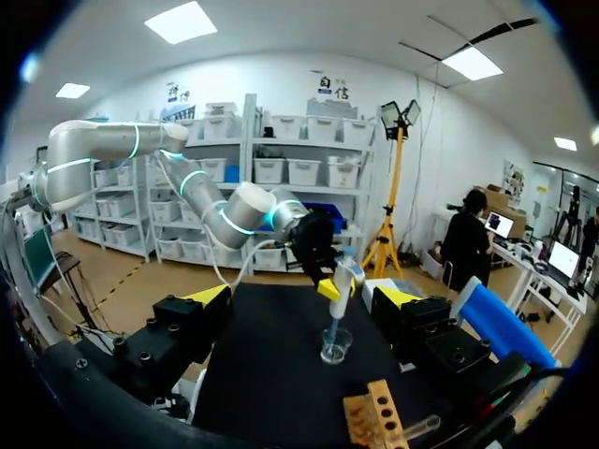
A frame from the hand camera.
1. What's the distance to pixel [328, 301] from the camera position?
Relative to the camera, pixel [328, 301] sits at a depth of 24.1 inches.
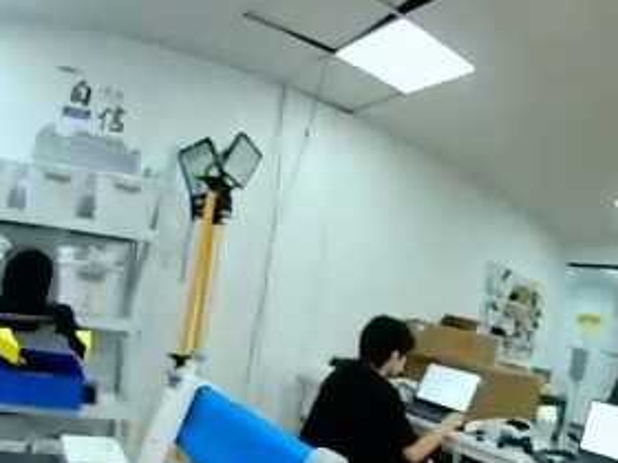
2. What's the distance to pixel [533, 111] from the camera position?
Relative to the camera, pixel [533, 111] sits at a depth of 113.3 inches.
